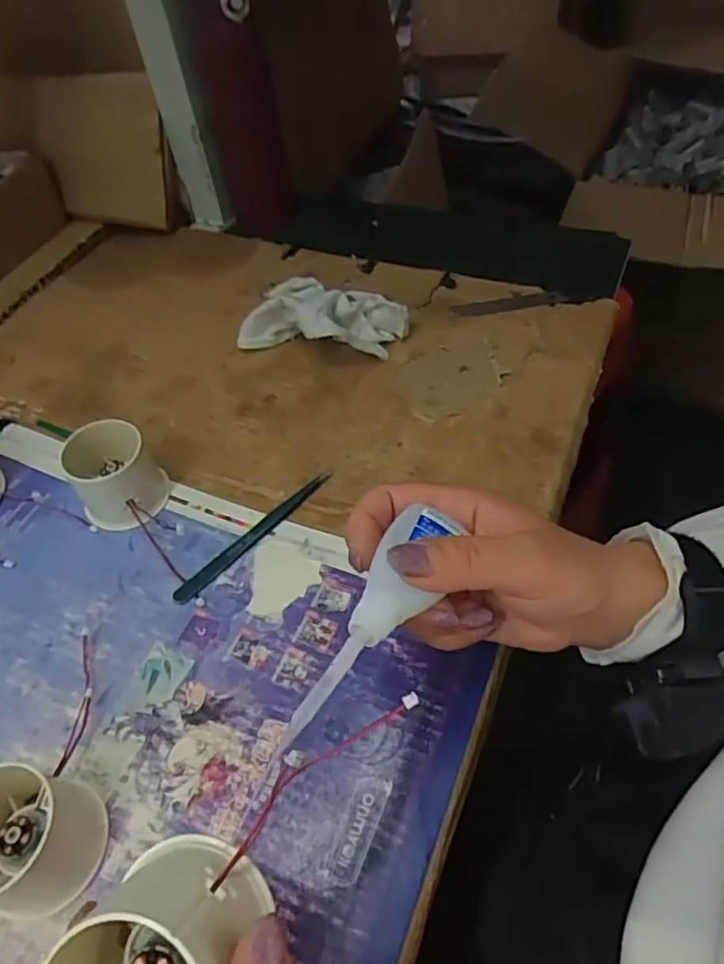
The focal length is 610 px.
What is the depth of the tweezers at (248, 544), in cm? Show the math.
Edges: (175, 601), (325, 472)
Real span across the line of sight ≈ 12.7 cm
Apparent span = √((325 − 175)² + (601 − 472)²) = 198 px
Distance from the camera = focal length × real span / apparent span = 610 × 12.7 / 198 = 39.1 cm
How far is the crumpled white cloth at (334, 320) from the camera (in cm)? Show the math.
Edges: (245, 317), (409, 328)
Real span across the line of sight ≈ 13.3 cm
Apparent span = √((409 − 245)² + (328 − 317)²) = 164 px
Distance from the camera = focal length × real span / apparent span = 610 × 13.3 / 164 = 49.5 cm
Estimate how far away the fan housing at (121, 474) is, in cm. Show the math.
Edges: (75, 430), (134, 528)
Real span across the line of sight ≈ 7.4 cm
Apparent span = √((134 − 75)² + (528 − 430)²) = 114 px
Distance from the camera = focal length × real span / apparent span = 610 × 7.4 / 114 = 39.6 cm
